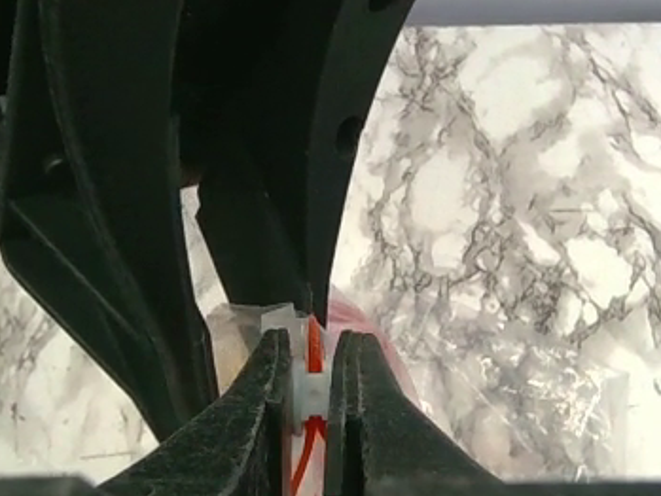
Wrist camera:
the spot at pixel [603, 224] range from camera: 52.7 cm
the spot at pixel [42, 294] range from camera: 18.1 cm
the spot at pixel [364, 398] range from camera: 10.4 cm
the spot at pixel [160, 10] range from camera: 12.0 cm
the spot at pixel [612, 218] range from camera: 52.9 cm
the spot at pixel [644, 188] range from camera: 54.4 cm
